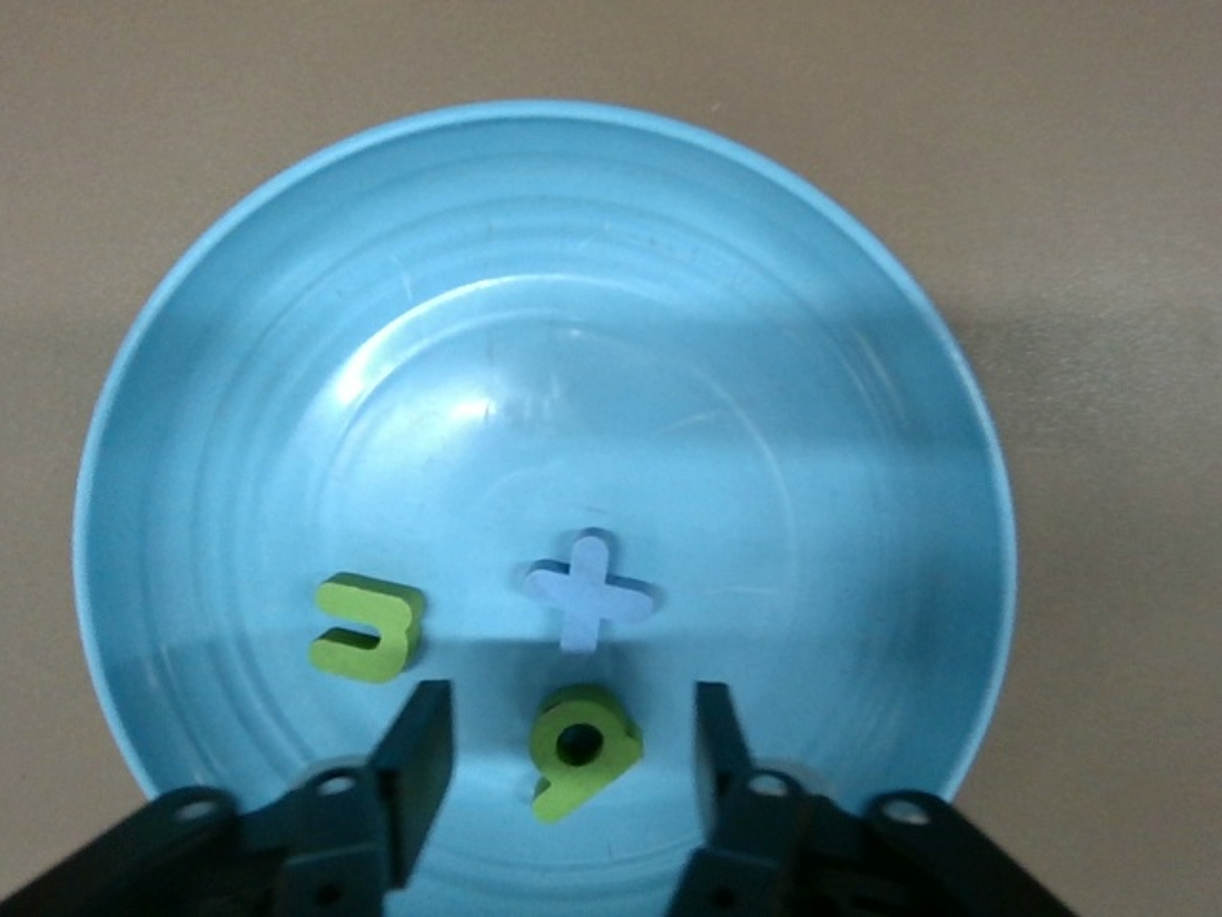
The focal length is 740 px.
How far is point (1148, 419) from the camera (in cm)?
17.4
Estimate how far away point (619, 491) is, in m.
0.174
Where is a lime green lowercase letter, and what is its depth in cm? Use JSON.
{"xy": [583, 751], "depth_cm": 18.0}
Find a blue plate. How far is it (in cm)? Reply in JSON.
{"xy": [556, 251], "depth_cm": 16.2}
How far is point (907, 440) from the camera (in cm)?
16.1
